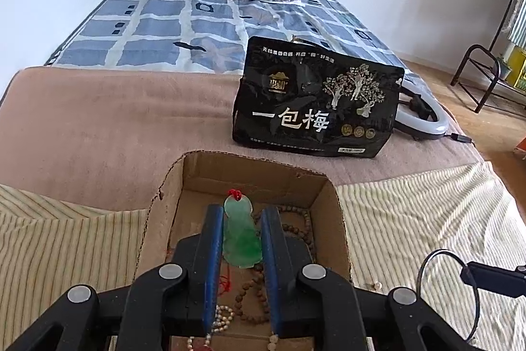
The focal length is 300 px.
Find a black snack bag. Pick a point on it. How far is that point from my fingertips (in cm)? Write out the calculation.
Where the fingertips would meet: at (239, 216), depth ≈ 13.1 cm
Black snack bag: at (310, 99), depth ≈ 39.3 cm
Ahead = object depth - fingertip depth = 39.3 - 13.1 = 26.2 cm
Right of the fingertips ≈ 9.4 cm
Down from the fingertips ≈ -8.8 cm
Total distance = √(ahead² + right² + down²) = √(26.2² + 9.4² + (-8.8)²) = 29.2 cm
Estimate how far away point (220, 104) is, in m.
0.476
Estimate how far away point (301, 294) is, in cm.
7.3
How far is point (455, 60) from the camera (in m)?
1.821
